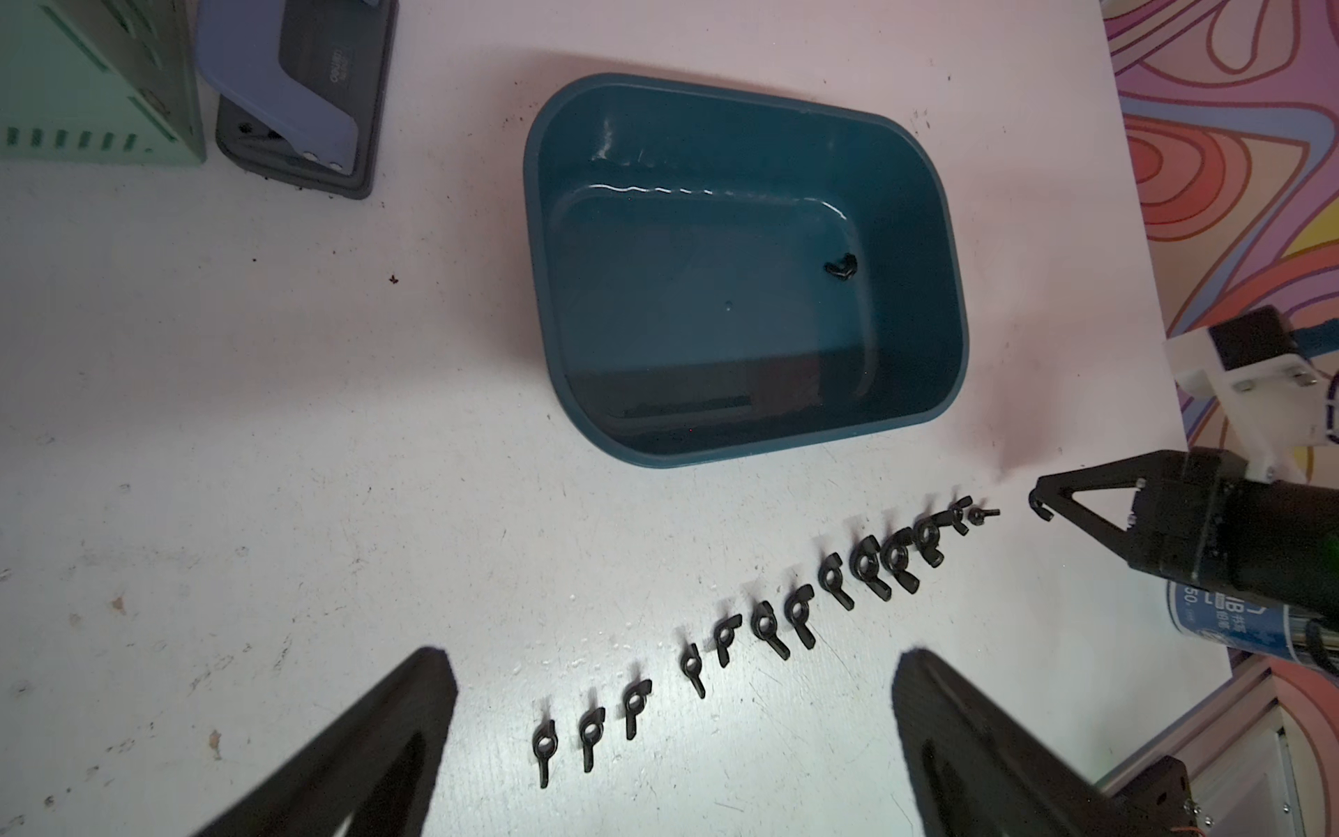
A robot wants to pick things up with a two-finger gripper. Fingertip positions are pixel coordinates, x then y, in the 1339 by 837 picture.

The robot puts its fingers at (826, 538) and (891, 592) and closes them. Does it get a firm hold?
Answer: No

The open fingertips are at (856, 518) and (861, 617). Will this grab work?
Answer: Yes

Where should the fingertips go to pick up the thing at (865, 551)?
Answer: [[863, 499], [868, 633]]

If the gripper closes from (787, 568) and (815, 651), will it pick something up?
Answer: Yes

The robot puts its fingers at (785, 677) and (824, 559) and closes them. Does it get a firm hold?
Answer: No

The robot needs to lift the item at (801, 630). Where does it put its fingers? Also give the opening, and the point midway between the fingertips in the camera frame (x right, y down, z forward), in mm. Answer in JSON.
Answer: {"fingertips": [[779, 558], [816, 667]], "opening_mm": 67, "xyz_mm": [77, 114, 284]}

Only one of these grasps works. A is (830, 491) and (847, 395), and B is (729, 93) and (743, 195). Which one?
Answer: B

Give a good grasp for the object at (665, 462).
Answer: [[786, 490], [806, 391]]

